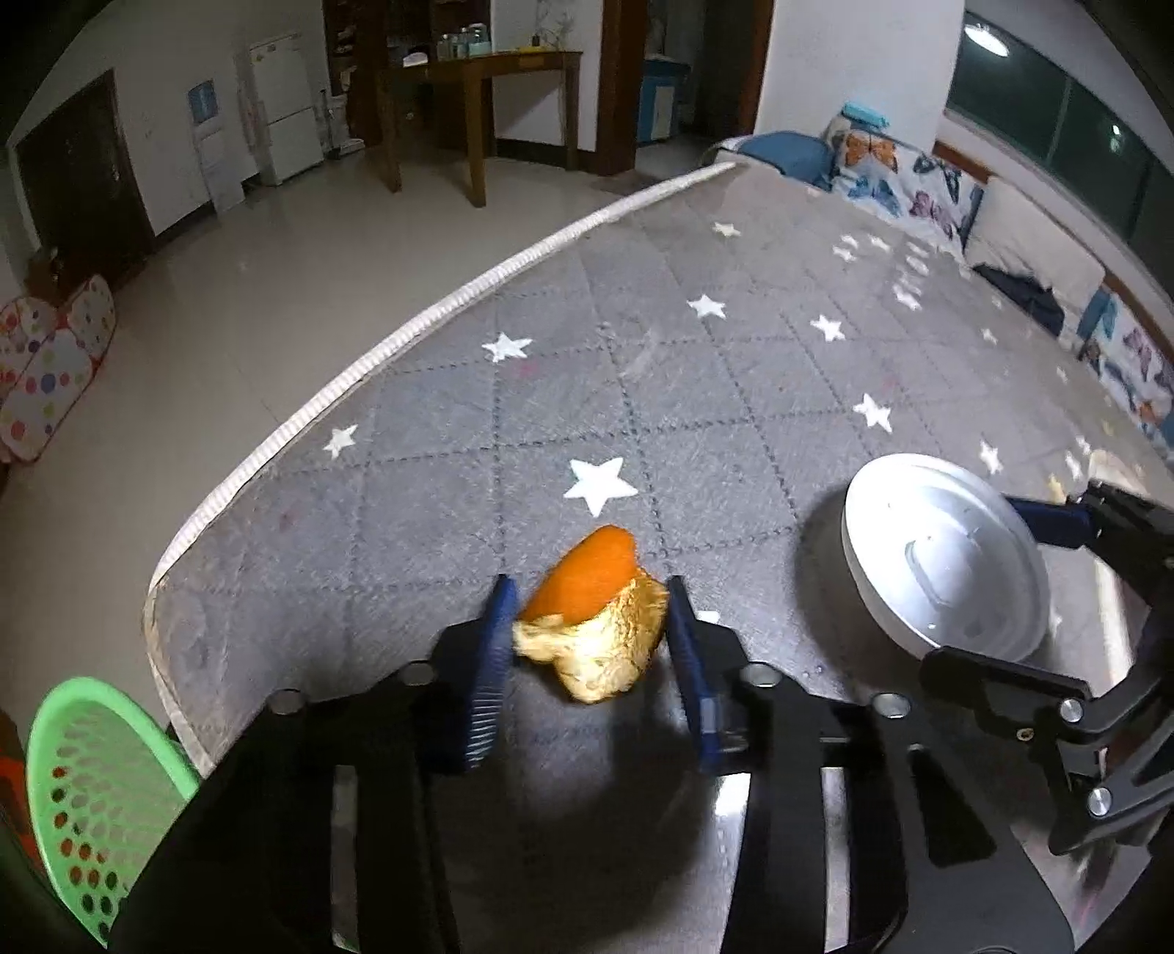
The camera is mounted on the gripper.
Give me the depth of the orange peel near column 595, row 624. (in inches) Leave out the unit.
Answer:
4.5
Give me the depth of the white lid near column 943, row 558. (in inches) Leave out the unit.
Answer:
5.1
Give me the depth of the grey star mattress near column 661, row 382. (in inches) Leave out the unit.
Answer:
7.9
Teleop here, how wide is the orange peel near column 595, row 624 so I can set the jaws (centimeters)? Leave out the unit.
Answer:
3.7
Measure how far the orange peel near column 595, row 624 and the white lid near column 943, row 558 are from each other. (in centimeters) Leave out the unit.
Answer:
13.2
